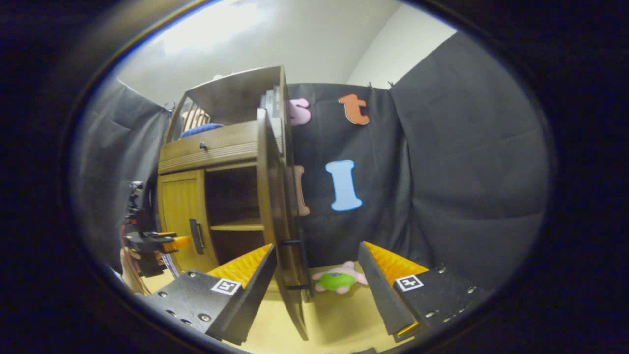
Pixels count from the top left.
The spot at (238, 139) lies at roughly 47.0 cm from the camera.
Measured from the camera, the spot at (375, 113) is 100.5 cm away.
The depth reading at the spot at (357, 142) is 96.0 cm.
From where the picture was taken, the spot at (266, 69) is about 60.7 cm away.
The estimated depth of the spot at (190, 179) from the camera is 43.5 cm.
